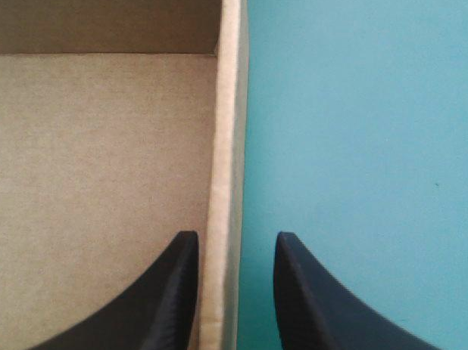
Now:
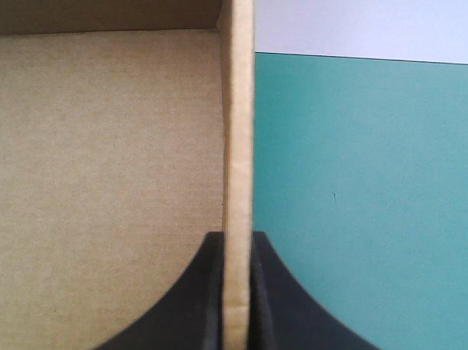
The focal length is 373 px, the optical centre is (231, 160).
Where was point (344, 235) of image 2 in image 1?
[459, 288]
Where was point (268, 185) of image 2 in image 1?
[277, 155]
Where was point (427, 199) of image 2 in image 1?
out of view
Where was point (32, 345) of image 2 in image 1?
out of view
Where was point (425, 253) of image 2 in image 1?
out of view
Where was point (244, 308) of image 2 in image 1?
moved
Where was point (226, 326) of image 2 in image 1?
moved
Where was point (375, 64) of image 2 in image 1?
out of view
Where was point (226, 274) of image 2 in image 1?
moved
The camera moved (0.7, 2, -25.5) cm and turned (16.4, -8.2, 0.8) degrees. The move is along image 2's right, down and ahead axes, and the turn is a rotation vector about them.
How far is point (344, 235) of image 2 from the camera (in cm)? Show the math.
Match in image 1: (459, 288)
Lens distortion: small
With the camera's turn undone = (459, 288) rotated by (-16.4, 8.2, -0.8) degrees = (593, 446)
Parallax in x = 593 - 344 = 249 px
Pixels from centre = 593 - 231 = 362 px
Depth = (focal length · move right - pixels from centre · move ahead) / parallax = (373 · 0.7 - 362 · (-25.5)) / 249 = (261.1 - (-9231)) / 249 = 9492.1 / 249 = 38.1 cm
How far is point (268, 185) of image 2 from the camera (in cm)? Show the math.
Match in image 1: (277, 155)
Lens distortion: small
With the camera's turn undone = (277, 155) rotated by (-16.4, 8.2, -0.8) degrees = (337, 265)
Parallax in y = 265 - 185 = 80 px
Pixels from centre = 265 - 160 = 105 px
Depth = (focal length · move down - pixels from centre · move ahead) / parallax = (373 · 2 - 105 · (-25.5)) / 80 = (746 - (-2677.5)) / 80 = 3423.5 / 80 = 42.8 cm
